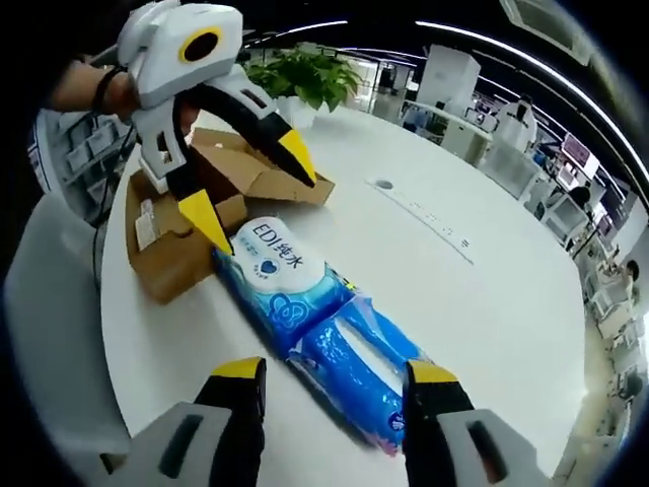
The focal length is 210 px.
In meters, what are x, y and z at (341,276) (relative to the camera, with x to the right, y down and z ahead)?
(0.009, 0.019, 0.273)

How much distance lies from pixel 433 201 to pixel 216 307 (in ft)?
1.525

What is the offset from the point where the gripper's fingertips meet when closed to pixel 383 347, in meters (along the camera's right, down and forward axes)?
(0.030, 0.016, 0.036)

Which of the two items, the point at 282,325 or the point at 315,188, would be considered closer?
the point at 282,325

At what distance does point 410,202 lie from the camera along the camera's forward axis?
0.414 meters

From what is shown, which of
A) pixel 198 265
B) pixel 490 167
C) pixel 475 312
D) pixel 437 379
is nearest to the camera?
pixel 437 379

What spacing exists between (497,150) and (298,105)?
5.679 ft

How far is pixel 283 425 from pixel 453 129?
3.264 metres

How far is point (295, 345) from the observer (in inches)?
6.72

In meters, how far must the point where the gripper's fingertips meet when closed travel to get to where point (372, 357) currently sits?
0.042

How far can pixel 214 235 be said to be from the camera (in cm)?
11.6

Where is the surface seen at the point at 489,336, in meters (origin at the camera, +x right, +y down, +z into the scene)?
(0.225, 0.109, 0.237)

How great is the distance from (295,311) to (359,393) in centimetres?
8.7

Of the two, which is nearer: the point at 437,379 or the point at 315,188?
the point at 437,379

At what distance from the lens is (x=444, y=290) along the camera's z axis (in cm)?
28.1

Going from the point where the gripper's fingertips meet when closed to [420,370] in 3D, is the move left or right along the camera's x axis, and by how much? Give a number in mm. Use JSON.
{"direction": "right", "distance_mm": 30}

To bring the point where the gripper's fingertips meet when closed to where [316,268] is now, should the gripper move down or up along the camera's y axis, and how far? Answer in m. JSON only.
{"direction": "up", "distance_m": 0.049}

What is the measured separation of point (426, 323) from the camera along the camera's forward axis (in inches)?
9.66

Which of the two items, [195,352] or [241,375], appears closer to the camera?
[241,375]

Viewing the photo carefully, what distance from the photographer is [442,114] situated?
2344 mm

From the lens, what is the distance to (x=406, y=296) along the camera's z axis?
0.268 meters

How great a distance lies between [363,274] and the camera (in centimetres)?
28.2

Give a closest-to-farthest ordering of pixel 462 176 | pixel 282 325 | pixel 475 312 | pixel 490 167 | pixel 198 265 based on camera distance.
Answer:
pixel 282 325 < pixel 198 265 < pixel 475 312 < pixel 462 176 < pixel 490 167

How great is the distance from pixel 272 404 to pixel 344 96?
0.741 metres

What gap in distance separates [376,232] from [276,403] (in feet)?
0.914

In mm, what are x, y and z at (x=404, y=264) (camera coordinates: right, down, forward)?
(103, 4, 303)

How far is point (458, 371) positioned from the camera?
0.669 ft
